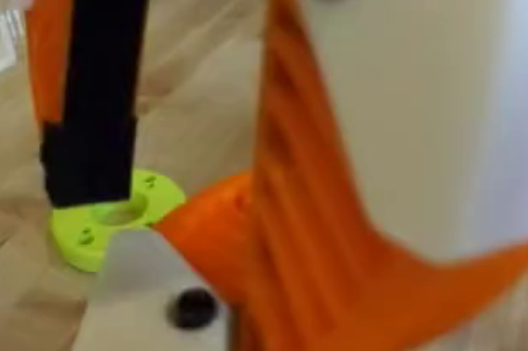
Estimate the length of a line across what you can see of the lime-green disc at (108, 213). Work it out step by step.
Physical span ≈ 8.7 cm
Opposite edges: (60, 252), (158, 174)
Span in the image = √((158 - 60)² + (252 - 174)²) = 125 px
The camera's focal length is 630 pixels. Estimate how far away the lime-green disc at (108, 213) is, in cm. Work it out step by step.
Distance from the camera = focal length × physical span / span in the image = 630 × 8.7 / 125 = 43.8 cm
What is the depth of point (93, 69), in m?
0.130
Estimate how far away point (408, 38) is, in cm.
6.1
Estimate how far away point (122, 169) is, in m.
0.144
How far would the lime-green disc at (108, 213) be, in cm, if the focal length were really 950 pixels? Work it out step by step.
Distance from the camera = focal length × physical span / span in the image = 950 × 8.7 / 125 = 66.1 cm
